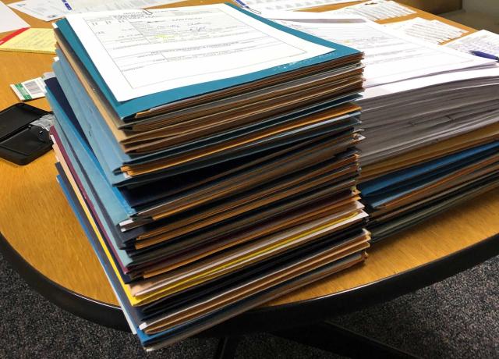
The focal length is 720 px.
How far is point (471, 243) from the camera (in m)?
0.842
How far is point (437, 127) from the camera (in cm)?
83.9
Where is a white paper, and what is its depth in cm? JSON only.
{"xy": [182, 46], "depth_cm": 75.0}
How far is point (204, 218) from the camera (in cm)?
67.4
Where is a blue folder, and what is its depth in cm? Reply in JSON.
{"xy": [199, 88], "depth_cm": 64.0}
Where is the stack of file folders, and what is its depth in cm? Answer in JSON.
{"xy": [207, 159], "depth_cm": 65.3}
